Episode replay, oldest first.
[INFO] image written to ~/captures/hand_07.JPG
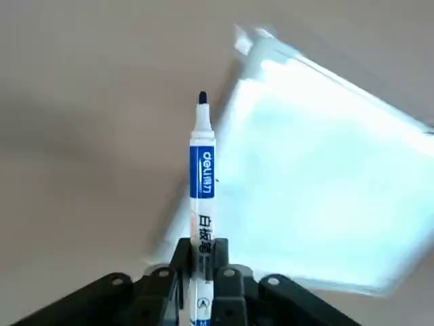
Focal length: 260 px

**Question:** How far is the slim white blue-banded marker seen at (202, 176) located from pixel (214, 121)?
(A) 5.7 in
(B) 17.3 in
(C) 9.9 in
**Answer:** (A) 5.7 in

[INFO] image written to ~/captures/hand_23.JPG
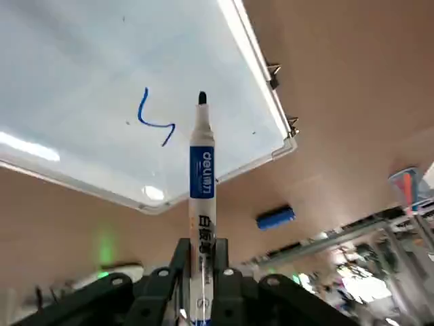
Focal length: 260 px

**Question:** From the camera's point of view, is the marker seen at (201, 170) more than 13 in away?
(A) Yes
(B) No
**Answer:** (B) No

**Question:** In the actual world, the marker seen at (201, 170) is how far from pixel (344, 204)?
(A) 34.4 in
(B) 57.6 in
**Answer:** (A) 34.4 in

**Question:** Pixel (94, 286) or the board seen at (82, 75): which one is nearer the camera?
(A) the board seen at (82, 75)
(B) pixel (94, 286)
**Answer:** (B) pixel (94, 286)

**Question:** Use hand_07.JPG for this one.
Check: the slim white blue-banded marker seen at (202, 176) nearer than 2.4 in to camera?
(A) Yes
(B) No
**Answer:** (B) No

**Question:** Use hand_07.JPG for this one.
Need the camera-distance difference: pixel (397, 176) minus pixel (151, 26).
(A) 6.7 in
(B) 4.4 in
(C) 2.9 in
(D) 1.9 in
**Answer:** (A) 6.7 in

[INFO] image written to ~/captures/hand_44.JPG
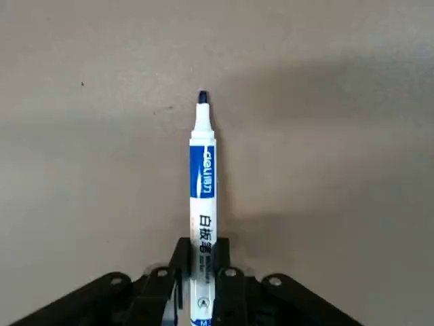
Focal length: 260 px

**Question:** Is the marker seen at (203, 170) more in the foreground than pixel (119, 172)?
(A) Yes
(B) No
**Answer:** (A) Yes

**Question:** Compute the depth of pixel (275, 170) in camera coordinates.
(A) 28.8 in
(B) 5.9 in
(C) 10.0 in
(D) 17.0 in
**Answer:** (B) 5.9 in

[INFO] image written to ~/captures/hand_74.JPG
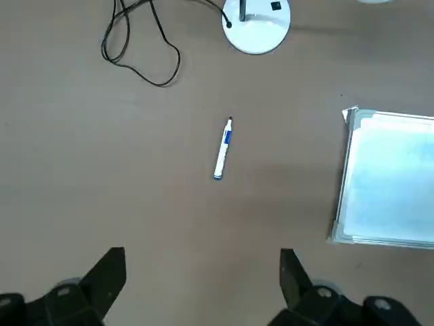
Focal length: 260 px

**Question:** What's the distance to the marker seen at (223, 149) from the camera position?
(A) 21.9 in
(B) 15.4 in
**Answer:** (A) 21.9 in

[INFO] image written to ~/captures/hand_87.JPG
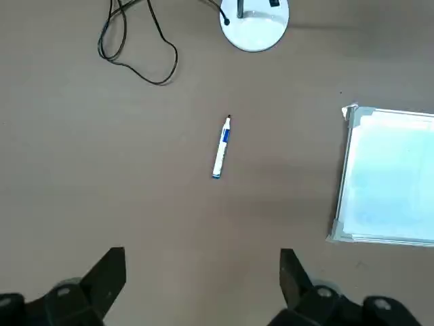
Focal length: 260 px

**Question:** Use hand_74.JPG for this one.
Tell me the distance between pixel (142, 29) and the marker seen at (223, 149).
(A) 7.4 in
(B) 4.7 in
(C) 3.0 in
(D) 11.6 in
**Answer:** (D) 11.6 in

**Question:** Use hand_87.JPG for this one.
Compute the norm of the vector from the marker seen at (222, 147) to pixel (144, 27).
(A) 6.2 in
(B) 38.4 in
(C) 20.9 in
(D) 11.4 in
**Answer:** (D) 11.4 in

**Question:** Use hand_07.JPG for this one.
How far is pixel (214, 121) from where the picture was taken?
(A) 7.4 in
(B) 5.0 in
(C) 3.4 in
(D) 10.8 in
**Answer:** (D) 10.8 in

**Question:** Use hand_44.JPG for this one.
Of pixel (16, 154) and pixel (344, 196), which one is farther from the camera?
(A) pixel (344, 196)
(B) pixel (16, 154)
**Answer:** (B) pixel (16, 154)

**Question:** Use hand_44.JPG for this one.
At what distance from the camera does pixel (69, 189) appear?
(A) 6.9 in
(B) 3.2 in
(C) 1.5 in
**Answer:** (A) 6.9 in

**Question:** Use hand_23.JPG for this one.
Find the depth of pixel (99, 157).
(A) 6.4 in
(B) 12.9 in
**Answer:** (B) 12.9 in

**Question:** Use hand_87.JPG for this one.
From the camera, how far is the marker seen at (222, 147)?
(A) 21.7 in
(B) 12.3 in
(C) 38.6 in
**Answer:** (A) 21.7 in

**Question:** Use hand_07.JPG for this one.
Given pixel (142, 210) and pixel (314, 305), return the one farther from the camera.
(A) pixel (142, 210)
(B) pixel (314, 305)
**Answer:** (A) pixel (142, 210)

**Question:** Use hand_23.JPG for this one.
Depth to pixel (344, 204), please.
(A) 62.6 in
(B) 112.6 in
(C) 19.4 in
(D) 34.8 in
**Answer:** (D) 34.8 in

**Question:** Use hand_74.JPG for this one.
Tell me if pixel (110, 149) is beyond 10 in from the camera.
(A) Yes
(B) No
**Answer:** (A) Yes

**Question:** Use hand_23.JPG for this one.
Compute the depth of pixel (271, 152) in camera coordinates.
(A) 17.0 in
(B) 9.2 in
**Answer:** (A) 17.0 in

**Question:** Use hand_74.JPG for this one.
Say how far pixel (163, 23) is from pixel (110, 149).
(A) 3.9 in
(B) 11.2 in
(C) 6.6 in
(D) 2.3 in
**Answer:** (B) 11.2 in

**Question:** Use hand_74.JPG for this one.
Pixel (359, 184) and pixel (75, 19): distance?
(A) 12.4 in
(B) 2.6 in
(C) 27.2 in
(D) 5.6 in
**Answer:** (C) 27.2 in

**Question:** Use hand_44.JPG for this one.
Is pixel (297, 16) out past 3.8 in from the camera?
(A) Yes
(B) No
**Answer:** (A) Yes

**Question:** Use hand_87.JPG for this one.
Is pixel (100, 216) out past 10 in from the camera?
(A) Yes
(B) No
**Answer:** (A) Yes

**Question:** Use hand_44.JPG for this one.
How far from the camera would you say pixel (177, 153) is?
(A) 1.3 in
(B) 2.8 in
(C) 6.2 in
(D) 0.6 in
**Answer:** (C) 6.2 in

